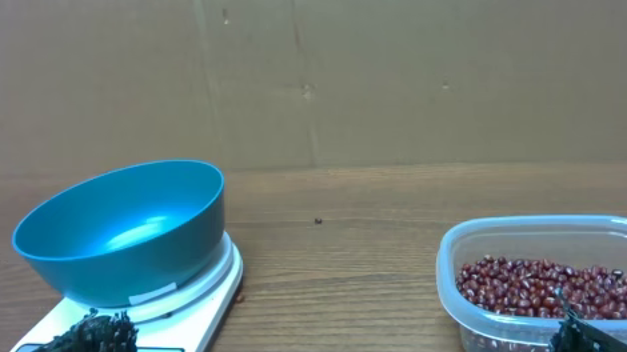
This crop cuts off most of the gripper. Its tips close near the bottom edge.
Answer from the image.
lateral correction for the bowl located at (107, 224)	left
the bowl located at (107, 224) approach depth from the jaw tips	0.297 meters
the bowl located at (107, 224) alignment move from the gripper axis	0.238 meters left; 0.144 meters down
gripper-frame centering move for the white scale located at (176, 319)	0.137 meters left; 0.172 meters down
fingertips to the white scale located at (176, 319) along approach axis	0.196 meters
